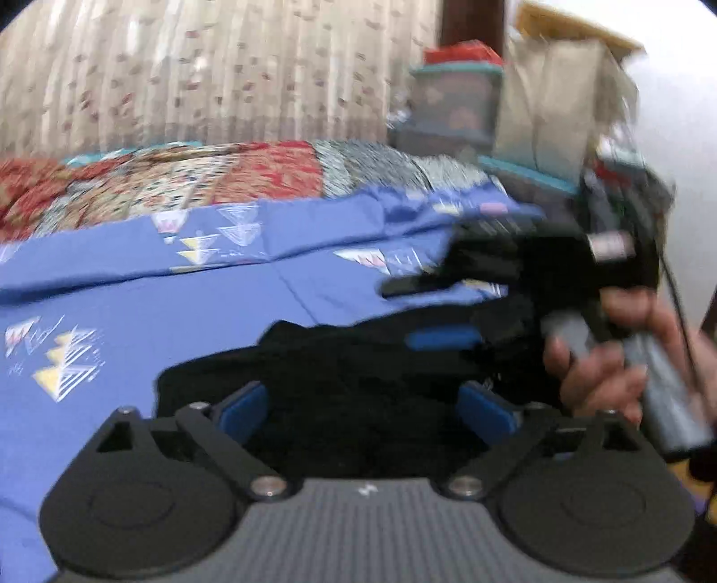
Give me the direct distance from the surface at column 558, row 442 to the surface at column 134, row 98.
a. 232.0 cm
b. 144.6 cm
Answer:
b.
What's nearer the camera in this picture, the surface at column 94, row 413 or the surface at column 279, row 305?
a. the surface at column 279, row 305
b. the surface at column 94, row 413
Answer:
b.
Say which is more distant from the camera: the surface at column 158, row 99 or the surface at column 558, row 442.
a. the surface at column 158, row 99
b. the surface at column 558, row 442
Answer:
a.
I need to know if the surface at column 566, row 155 is closer than 200 cm to the camera.
a. No
b. Yes
Answer:
b.
30 cm — is the surface at column 158, row 306 closer than that to the camera?
a. No
b. Yes
Answer:
a.
Distance of the surface at column 134, row 98 from the lens?
a. 82.9 cm
b. 125.4 cm
Answer:
a.
Any idea how far the surface at column 94, row 413 is from the surface at column 158, row 99?
a. 123.4 cm
b. 56.4 cm
c. 38.1 cm
d. 83.4 cm
Answer:
a.
